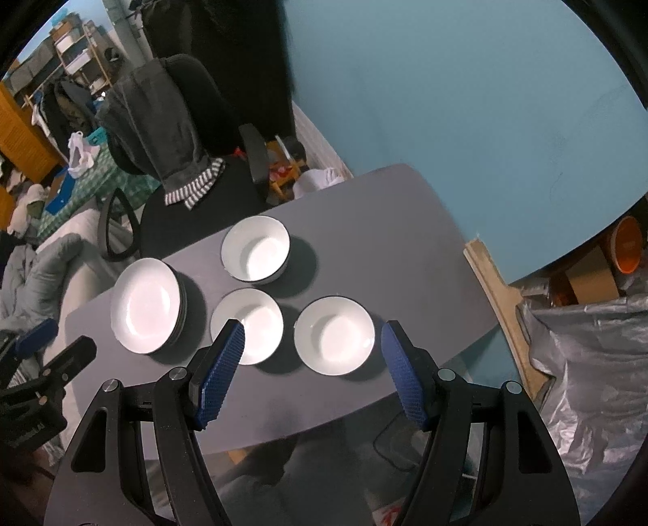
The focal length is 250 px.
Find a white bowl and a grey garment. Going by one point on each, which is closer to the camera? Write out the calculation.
White bowl: at (334, 329), depth ≈ 37.2 cm
Grey garment: at (145, 115), depth ≈ 55.4 cm
Depths: 37.2 < 55.4
Closer to the camera: white bowl
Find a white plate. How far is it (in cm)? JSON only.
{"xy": [145, 304], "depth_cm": 38.5}
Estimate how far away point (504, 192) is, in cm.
27.9
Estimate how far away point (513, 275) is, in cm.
31.8
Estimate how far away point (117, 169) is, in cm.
106.9
